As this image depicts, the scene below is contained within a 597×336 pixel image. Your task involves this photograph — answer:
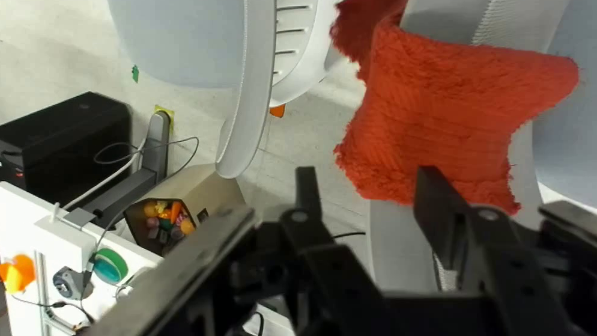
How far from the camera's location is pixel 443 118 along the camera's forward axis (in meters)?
0.251

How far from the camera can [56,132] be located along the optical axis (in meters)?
1.372

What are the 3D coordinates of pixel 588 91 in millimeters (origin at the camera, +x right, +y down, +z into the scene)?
(390, -103, 594)

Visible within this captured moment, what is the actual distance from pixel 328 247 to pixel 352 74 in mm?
1218

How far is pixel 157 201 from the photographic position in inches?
57.74

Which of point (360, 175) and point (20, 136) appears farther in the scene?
point (20, 136)

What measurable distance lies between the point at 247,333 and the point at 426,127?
0.738 meters

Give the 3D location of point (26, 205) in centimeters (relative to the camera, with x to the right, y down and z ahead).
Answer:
(-63.3, 8.6, 102.4)

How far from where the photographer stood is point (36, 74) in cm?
173.7

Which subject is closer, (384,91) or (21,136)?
(384,91)

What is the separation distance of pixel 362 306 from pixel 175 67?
91.1 centimetres

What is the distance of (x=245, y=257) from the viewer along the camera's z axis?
115 millimetres

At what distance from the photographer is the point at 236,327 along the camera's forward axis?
11.8cm

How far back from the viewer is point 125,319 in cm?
8.4

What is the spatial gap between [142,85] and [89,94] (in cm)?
22.9

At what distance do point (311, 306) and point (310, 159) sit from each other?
4.441 feet

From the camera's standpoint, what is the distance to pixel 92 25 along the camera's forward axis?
1.534 metres

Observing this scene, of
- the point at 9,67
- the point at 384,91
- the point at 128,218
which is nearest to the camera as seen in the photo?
the point at 384,91

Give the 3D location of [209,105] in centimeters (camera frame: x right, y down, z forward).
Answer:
(-30.7, -21.6, 150.7)

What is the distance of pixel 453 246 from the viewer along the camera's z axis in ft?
0.450

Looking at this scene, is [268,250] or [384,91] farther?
[384,91]

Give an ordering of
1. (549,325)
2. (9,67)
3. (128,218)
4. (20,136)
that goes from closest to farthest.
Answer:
(549,325), (20,136), (128,218), (9,67)

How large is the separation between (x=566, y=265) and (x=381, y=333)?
7.0 centimetres
